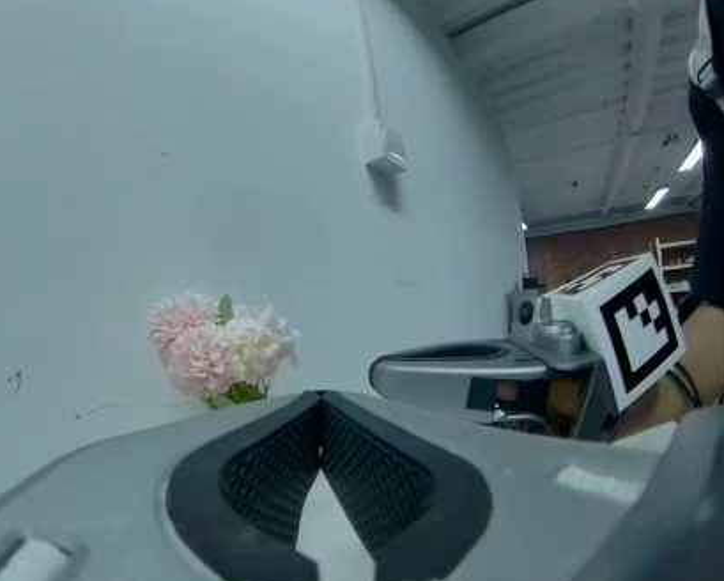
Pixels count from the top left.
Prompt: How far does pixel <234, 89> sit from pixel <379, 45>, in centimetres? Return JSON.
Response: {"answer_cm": 52.3}

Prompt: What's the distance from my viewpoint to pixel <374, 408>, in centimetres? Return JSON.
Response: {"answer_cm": 10.0}

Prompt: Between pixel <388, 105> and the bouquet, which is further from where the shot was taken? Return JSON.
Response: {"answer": "pixel <388, 105>"}

